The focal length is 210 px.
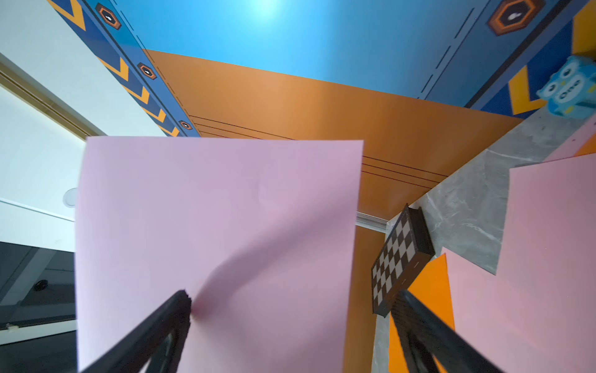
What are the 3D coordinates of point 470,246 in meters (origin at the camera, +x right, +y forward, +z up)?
(0.326, 0.381, -0.109)

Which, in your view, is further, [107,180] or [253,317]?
[107,180]

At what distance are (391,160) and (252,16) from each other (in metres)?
0.434

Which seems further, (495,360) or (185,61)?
(185,61)

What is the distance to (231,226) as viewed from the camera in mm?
103

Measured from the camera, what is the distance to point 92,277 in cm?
12.2

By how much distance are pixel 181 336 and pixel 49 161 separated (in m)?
1.949

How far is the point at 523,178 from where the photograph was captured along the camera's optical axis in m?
0.309

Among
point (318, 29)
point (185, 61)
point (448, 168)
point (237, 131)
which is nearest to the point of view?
point (318, 29)

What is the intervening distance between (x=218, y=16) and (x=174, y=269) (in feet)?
1.318

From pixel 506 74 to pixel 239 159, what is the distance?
0.415 meters

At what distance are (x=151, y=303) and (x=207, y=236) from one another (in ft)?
0.158

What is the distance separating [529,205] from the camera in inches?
11.43

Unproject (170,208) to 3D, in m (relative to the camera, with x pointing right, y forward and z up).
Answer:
(-0.065, 0.111, -0.013)

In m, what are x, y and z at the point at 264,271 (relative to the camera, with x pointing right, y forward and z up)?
(-0.013, 0.099, -0.039)

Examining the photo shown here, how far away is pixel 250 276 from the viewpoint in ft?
0.326

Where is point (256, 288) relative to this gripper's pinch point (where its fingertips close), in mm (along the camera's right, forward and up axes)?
(-17, 3, 4)

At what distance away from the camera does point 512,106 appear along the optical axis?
0.338 metres

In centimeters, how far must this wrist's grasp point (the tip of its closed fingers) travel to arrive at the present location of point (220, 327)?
3.8

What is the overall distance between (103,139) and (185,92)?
51.7cm

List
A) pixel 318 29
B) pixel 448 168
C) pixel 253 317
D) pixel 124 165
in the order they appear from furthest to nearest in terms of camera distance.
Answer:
1. pixel 448 168
2. pixel 318 29
3. pixel 124 165
4. pixel 253 317

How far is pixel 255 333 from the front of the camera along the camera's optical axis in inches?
3.81

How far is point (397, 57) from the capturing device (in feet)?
1.085

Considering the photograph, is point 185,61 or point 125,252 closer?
point 125,252

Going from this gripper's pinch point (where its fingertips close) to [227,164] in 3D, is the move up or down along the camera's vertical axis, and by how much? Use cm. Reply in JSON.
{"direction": "up", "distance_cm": 5.9}

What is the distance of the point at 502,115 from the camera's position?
1.169 feet

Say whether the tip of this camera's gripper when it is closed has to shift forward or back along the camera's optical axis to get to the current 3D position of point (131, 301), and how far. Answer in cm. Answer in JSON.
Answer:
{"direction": "forward", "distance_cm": 2.0}
